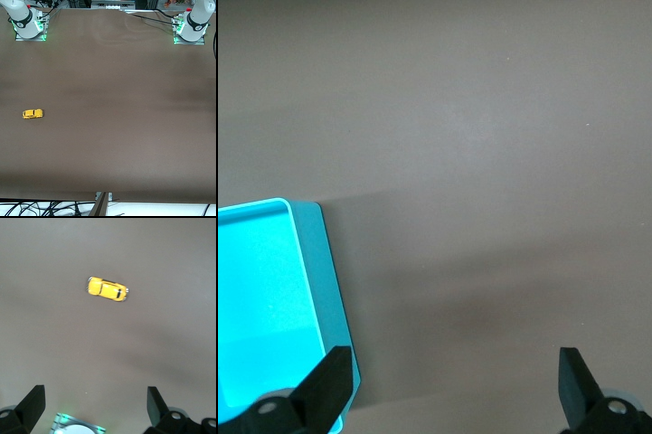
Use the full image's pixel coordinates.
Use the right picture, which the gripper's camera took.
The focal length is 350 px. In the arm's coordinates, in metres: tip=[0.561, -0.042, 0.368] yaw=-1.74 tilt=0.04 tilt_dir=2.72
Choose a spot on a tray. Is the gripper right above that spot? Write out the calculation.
Tray: pixel (313, 243)
Going straight down, the gripper lands at: (475, 230)
Error right in the picture: about -0.217 m
Error up in the picture: about -0.004 m
Picture right, in the arm's axes = (cos(yaw), sin(yaw)) = (cos(-1.74), sin(-1.74)) = (-0.168, -0.986)
Picture up, in the arm's axes = (-sin(yaw), cos(yaw)) = (0.986, -0.168)
Move = error right * picture right + error up * picture up = -0.217 * (-0.168, -0.986) + (-0.004) * (0.986, -0.168) = (0.033, 0.215) m
New position = tip + move = (0.561, -0.042) + (0.033, 0.215) = (0.594, 0.173) m
Length of the move = sqrt(0.033^2 + 0.215^2) = 0.218 m
Lined up (within 0.02 m)? 0.218 >= 0.02, so no
